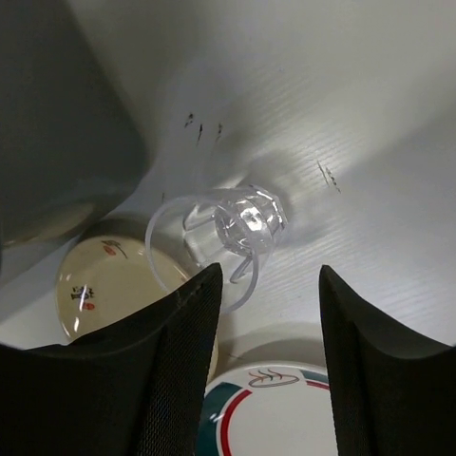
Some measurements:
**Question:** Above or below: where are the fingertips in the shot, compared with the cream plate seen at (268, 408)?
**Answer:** Above

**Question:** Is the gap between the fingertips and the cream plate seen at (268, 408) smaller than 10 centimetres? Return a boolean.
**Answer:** False

